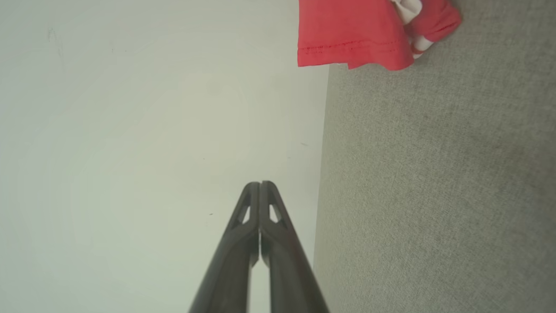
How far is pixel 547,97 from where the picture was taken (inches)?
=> It's 4.7 in away.
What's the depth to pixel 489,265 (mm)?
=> It's 144 mm away.
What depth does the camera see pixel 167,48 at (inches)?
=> About 20.4 in.
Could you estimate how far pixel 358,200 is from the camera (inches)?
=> Maybe 12.7 in.
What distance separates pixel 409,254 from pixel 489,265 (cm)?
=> Around 7.4 cm, point to point.
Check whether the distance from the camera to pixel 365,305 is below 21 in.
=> yes
